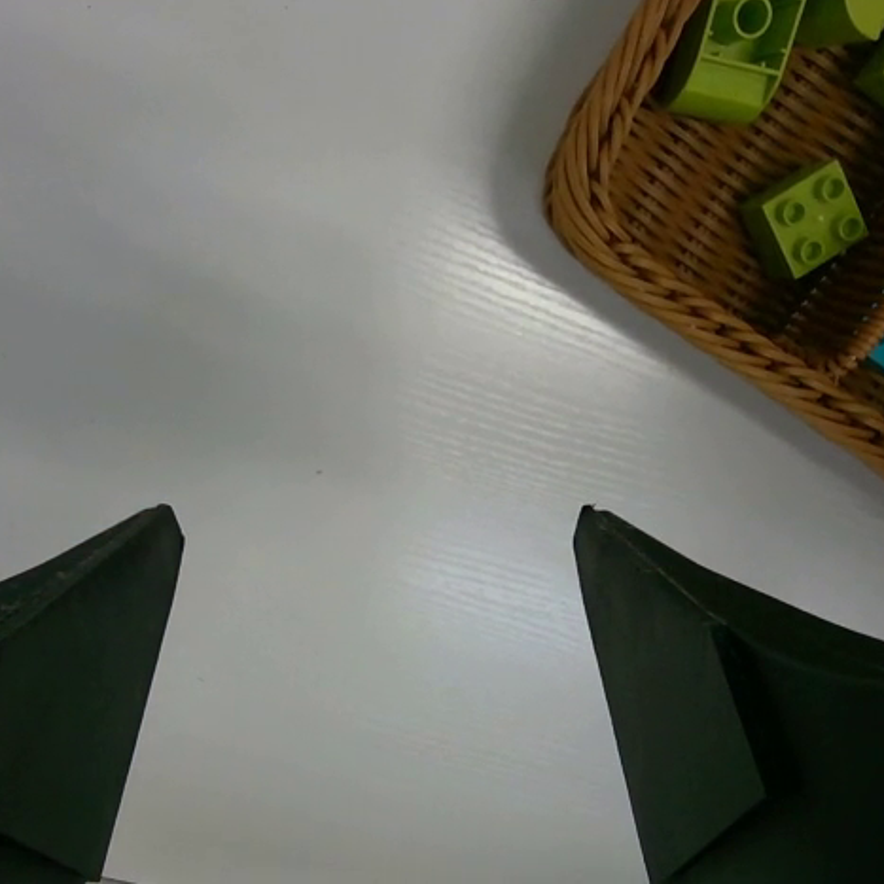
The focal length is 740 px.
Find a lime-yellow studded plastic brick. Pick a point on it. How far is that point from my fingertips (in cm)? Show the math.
Where the fingertips would meet: at (374, 522), depth: about 14.9 cm
Lime-yellow studded plastic brick: at (803, 220), depth: about 26.4 cm
Forward = object depth - fingertip depth = 26.4 - 14.9 = 11.5 cm
Right of the fingertips: about 14.8 cm
Down from the fingertips: about -9.4 cm
Distance = sqrt(forward^2 + right^2 + down^2) = sqrt(11.5^2 + 14.8^2 + (-9.4)^2) = 21.0 cm
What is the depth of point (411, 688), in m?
0.34
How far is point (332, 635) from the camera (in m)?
0.33
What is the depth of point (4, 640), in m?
0.09
